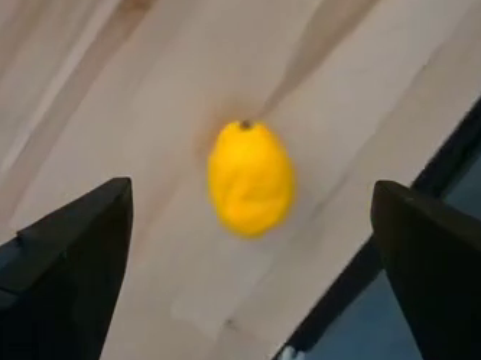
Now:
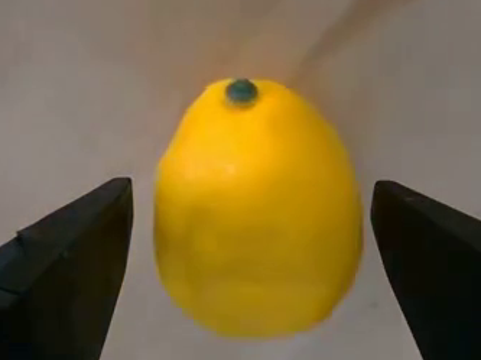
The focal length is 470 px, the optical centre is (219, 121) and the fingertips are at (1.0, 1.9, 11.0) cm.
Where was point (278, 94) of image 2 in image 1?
[257, 126]
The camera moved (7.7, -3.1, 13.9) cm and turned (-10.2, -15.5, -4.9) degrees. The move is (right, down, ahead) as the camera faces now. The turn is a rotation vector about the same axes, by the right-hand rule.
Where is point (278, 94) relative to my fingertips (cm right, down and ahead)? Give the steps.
Match in image 1: (257, 126)
Lens distortion: small
Corrected for the turn = (257, 126) rotated by (10.2, 15.5, 4.9) degrees = (396, 48)
Shift in x = 396 - 278 = 118 px
Pixels from centre = 396 - 219 = 177 px
Depth = (focal length * move right - pixels from centre * move ahead) / shift = (470 * 7.7 - 177 * 13.9) / 118 = (3619 - 2460.3) / 118 = 1158.7 / 118 = 9.8 cm
Right of the camera = (x - centre x) * depth / focal length = (278 - 219) * 9.8 / 470 = 1.2 cm
Down from the camera = (y - centre y) * depth / focal length = (94 - 121) * 9.8 / 470 = -0.6 cm
Offset = (right, down, depth) - fingertips = (1.2, -0.6, 9.8) - (1.0, 1.9, 11.0) = (0.2, -2.5, -1.2) cm
Would the fingertips close on that exact spot? no
